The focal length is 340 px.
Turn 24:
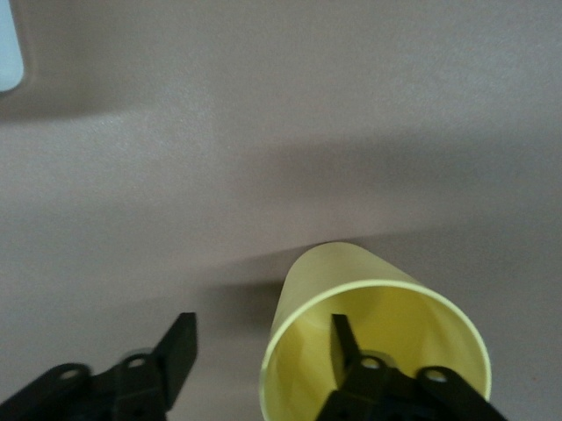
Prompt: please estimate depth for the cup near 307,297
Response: 108mm

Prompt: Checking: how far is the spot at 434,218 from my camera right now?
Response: 187mm

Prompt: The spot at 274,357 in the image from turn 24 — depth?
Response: 119mm

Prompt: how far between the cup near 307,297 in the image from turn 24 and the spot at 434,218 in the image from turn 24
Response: 112mm

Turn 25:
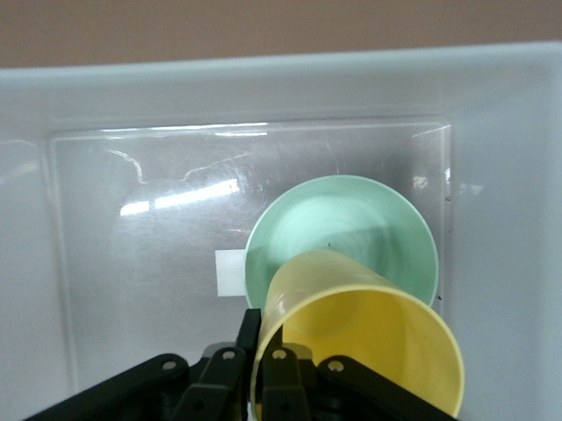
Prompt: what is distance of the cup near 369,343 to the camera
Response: 190mm

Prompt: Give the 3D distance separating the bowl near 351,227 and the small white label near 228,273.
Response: 98mm

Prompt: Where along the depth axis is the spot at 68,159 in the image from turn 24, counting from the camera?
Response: 178mm

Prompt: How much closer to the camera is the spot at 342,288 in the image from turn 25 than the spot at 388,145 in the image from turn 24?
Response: 59mm

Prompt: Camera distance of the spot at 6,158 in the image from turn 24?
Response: 177mm

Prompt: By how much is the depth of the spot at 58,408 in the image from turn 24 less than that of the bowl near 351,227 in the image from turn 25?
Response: 156mm

